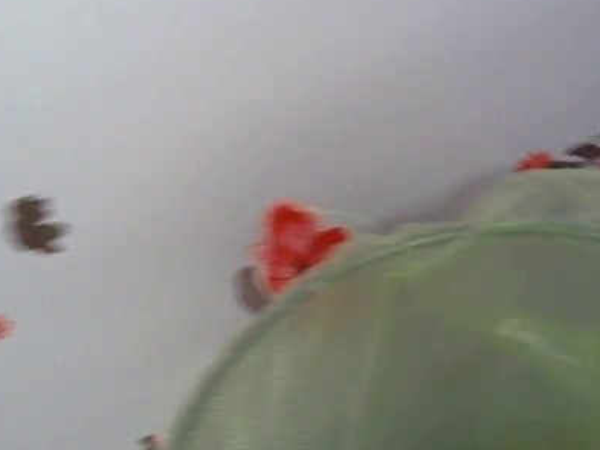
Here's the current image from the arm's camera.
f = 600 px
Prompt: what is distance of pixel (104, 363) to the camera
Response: It's about 428 millimeters away.

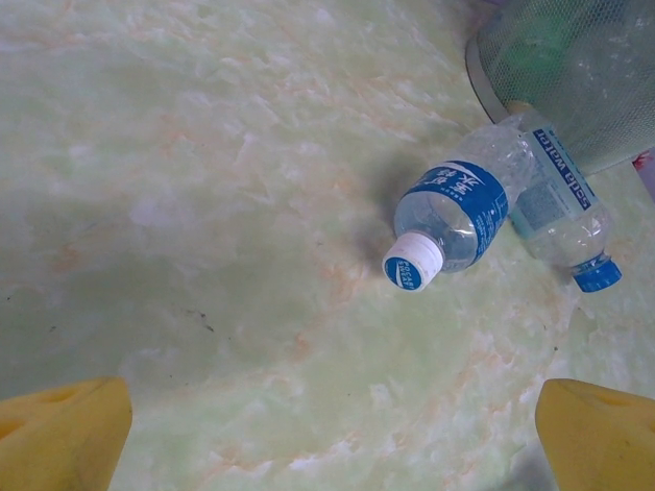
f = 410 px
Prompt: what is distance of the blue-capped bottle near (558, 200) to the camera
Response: It's about 324 millimeters away.

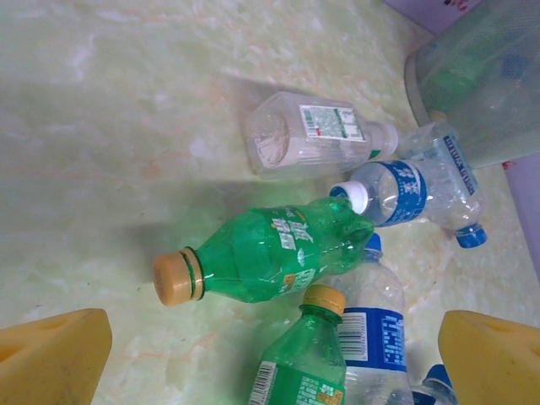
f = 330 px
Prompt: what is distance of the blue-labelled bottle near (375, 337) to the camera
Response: It's about 237 millimeters away.

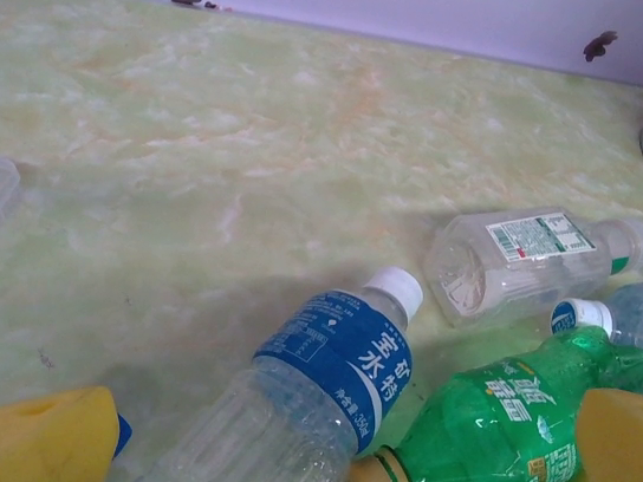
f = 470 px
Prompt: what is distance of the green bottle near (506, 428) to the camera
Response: It's about 194 millimeters away.

